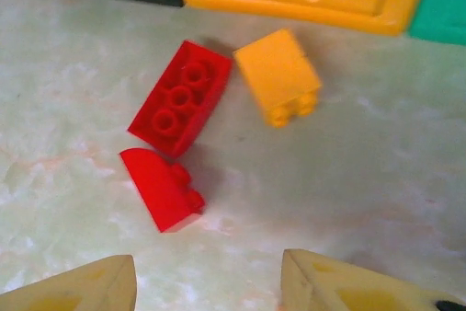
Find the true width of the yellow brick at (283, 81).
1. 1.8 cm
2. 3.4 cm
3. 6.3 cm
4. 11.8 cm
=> 2
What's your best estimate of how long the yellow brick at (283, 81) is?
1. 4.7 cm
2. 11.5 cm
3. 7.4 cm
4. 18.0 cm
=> 1
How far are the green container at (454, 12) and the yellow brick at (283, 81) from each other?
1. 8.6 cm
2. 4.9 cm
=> 1
